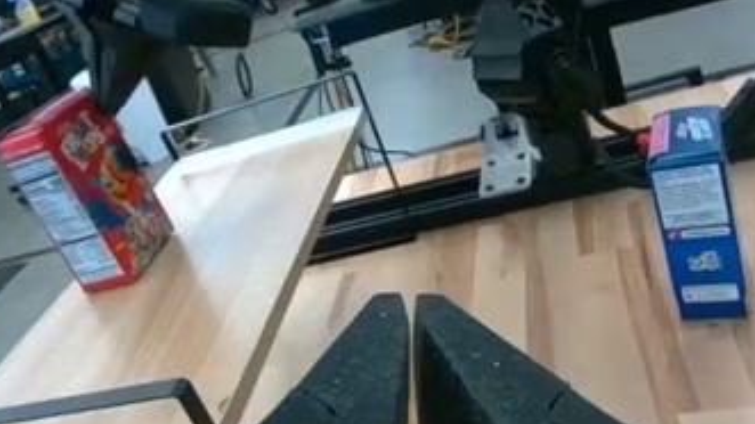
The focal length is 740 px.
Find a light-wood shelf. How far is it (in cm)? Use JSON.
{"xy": [222, 213], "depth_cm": 55.5}
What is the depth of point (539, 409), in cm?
7.0
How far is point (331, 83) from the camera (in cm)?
129.0
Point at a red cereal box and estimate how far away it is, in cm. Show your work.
Position in the image: (83, 190)
Edges: (39, 110), (136, 278)
Span in pixels = sqrt((136 - 39)^2 + (278 - 110)^2) = 194 px
Physical span: about 12.7 cm
Depth = focal length * physical span / span in pixels = 740 * 12.7 / 194 = 48.4 cm
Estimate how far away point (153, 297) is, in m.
0.47
